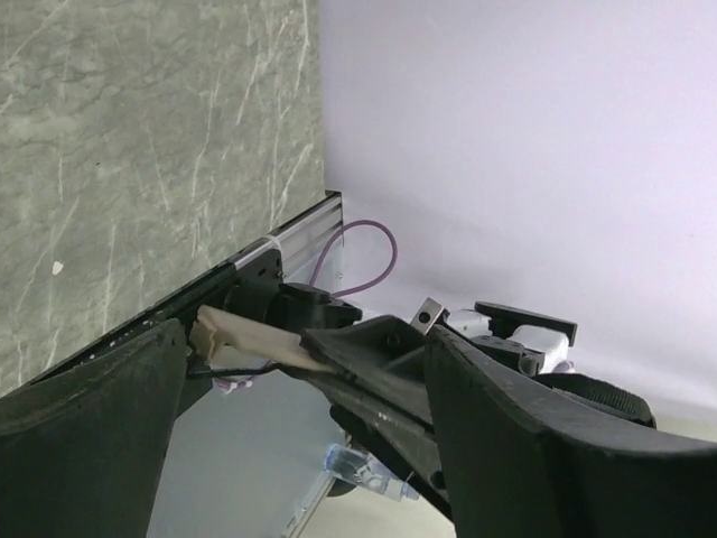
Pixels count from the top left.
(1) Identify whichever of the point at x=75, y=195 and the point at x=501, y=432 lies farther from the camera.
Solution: Of the point at x=75, y=195 and the point at x=501, y=432, the one with the larger depth is the point at x=75, y=195.
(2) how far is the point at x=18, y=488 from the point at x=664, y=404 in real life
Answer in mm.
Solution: The 3D distance between the point at x=664, y=404 and the point at x=18, y=488 comes to 850 mm.
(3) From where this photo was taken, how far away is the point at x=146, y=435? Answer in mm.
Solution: Looking through the camera, the point at x=146, y=435 is about 112 mm away.
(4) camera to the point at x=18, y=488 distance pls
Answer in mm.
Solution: The point at x=18, y=488 sits 64 mm from the camera.
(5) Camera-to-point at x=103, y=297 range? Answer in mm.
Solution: The point at x=103, y=297 sits 386 mm from the camera.
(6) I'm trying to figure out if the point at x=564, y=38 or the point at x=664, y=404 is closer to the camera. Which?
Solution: When the point at x=564, y=38 and the point at x=664, y=404 are compared by distance to the camera, the closer is the point at x=564, y=38.
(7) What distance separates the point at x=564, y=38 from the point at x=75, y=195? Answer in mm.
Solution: Taking depth into account, the point at x=564, y=38 and the point at x=75, y=195 are 524 mm apart.
